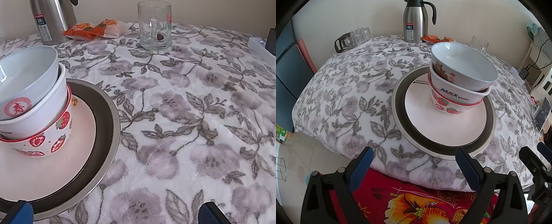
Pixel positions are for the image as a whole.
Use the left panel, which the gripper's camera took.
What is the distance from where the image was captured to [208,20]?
60.3 centimetres

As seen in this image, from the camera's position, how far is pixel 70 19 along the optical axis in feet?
1.80

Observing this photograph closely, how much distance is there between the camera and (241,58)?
0.45 metres

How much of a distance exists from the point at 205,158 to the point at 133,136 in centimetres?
11.2

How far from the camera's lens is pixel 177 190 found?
0.24 metres

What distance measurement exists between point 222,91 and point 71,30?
451mm

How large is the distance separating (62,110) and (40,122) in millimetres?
34

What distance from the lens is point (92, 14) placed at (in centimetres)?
64.3

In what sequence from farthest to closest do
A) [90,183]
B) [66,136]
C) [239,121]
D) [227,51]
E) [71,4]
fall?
[71,4] > [227,51] > [239,121] > [66,136] > [90,183]

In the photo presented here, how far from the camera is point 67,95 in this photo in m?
0.22

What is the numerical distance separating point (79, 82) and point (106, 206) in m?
0.19

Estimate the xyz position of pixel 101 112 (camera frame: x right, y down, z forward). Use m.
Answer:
(-0.049, 0.000, 0.262)

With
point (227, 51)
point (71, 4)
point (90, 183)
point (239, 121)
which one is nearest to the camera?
point (90, 183)

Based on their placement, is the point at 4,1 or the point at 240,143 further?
the point at 4,1

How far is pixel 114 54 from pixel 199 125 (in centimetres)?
28.3

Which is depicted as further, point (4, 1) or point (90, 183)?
point (4, 1)

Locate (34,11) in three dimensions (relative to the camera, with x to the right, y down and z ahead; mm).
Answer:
(-302, -327, 497)

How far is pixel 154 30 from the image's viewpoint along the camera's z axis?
44.2 centimetres

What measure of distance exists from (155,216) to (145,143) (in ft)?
0.35

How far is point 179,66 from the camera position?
0.41 meters

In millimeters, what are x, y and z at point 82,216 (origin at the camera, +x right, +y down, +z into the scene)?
(-67, 129, 215)

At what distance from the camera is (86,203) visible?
22.8 cm
